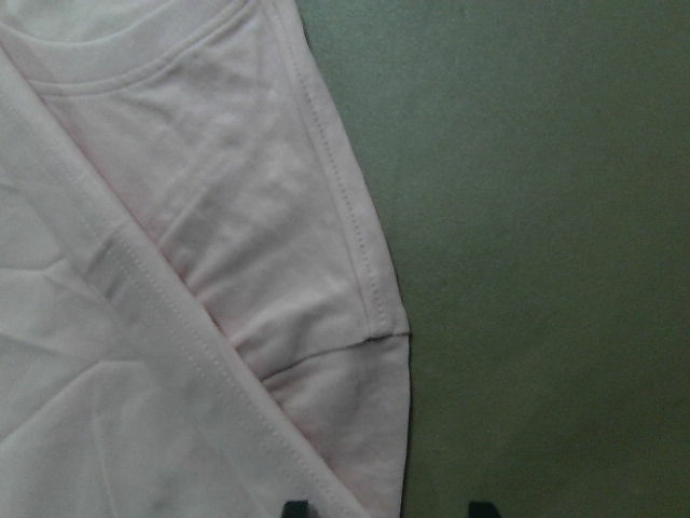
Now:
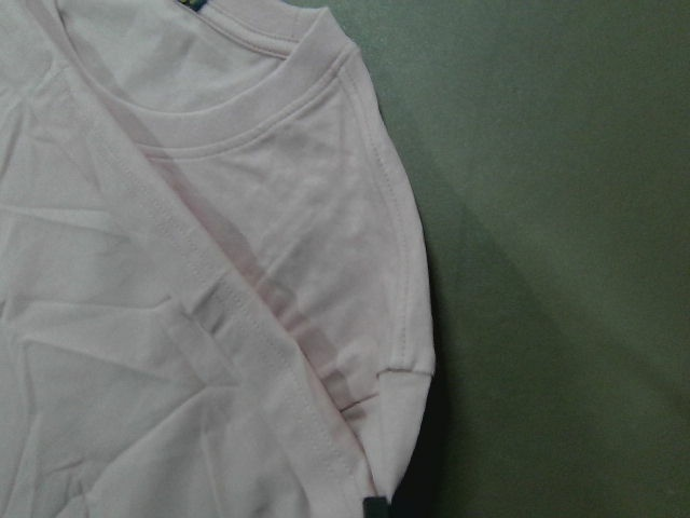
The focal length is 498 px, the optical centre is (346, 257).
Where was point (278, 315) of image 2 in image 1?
[183, 277]
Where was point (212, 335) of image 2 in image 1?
[108, 299]
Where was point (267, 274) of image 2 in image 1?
[172, 229]
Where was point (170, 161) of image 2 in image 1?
[65, 98]
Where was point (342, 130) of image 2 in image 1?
[260, 59]
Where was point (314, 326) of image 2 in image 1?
[224, 289]
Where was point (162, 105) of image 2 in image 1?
[57, 33]
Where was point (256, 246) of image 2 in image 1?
[159, 197]
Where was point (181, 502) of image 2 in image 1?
[70, 494]
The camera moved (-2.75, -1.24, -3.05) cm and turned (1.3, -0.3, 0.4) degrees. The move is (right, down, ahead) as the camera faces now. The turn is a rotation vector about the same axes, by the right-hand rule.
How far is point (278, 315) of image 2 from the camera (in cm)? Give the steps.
Same point in image 1: (183, 277)
Lens distortion: small
With the camera's turn undone = (183, 277) rotated by (-1.3, 0.3, -0.4) degrees = (186, 289)
Parallax in x = 186 - 278 = -92 px
Pixels from centre = 186 - 346 = -160 px
Depth = (focal length · move right - pixels from centre · move ahead) / parallax = (498 · (-2.75) - (-160) · (-3.05)) / (-92) = (-1369.5 - 488) / (-92) = -1857.5 / (-92) = 20.2 cm
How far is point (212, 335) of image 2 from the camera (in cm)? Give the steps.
Same point in image 1: (108, 299)
Lens distortion: small
With the camera's turn undone = (108, 299) rotated by (-1.3, 0.3, -0.4) degrees = (111, 312)
Parallax in x = 111 - 212 = -101 px
Pixels from centre = 111 - 346 = -235 px
Depth = (focal length · move right - pixels from centre · move ahead) / parallax = (498 · (-2.75) - (-235) · (-3.05)) / (-101) = (-1369.5 - 716.75) / (-101) = -2086.25 / (-101) = 20.7 cm
